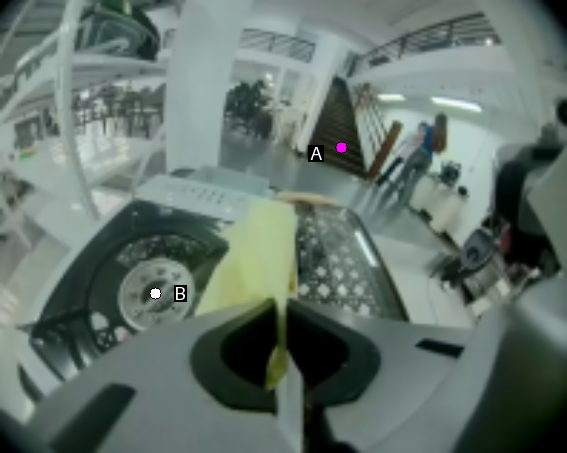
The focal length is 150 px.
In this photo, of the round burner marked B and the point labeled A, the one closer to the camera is the round burner marked B.
